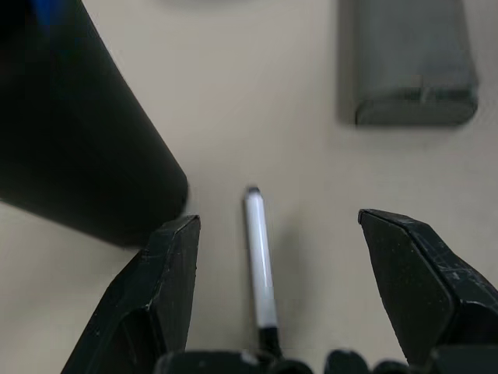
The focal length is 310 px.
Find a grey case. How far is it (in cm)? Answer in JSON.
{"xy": [417, 79], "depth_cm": 15.1}
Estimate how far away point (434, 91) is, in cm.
15.2
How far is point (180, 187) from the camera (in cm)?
14.8
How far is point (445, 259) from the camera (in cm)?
6.7
